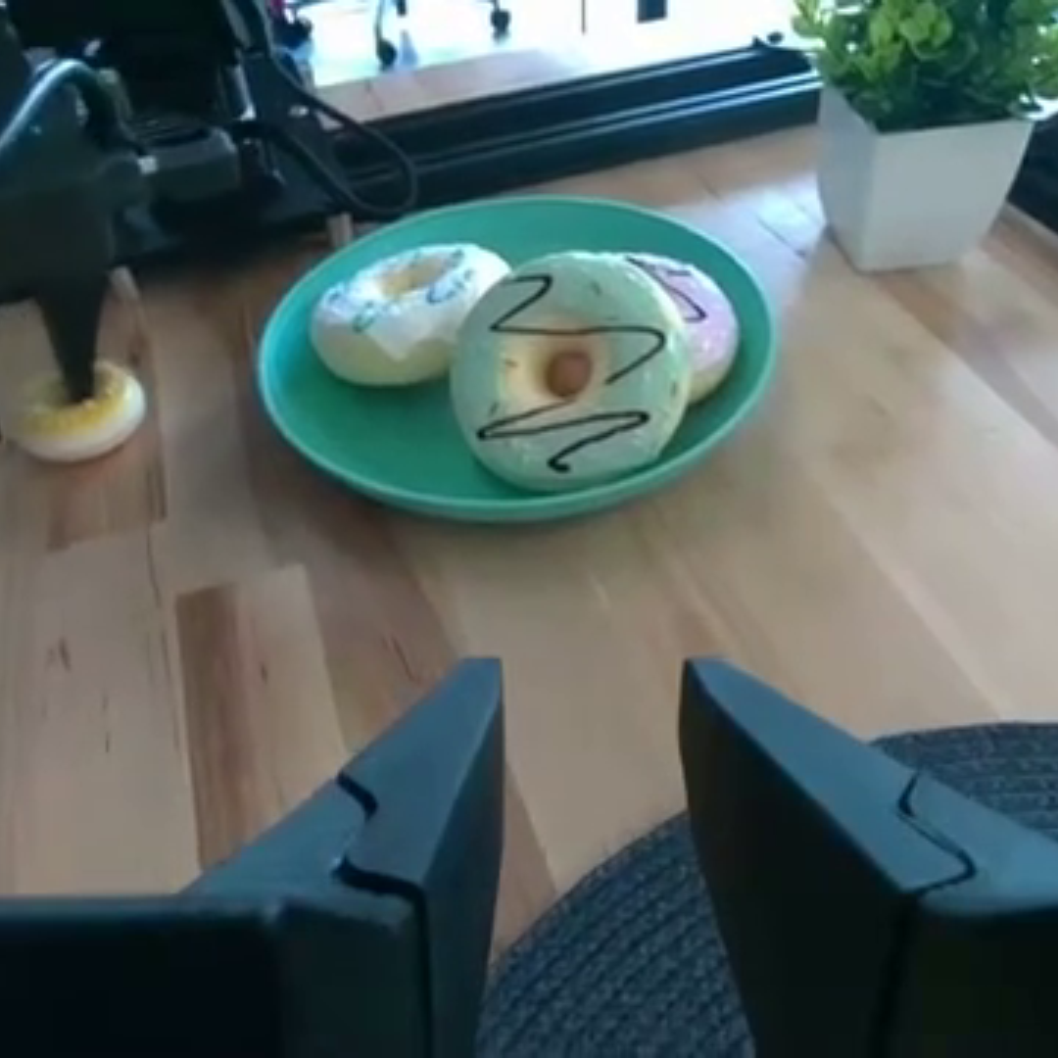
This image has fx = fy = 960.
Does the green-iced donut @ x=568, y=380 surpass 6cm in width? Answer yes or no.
Yes.
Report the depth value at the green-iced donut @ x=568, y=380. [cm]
Estimated at 32.3cm.
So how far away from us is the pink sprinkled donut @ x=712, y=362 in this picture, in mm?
Estimated at 345mm.
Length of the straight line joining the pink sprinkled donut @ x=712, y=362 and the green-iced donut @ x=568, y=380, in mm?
My estimate is 59mm.
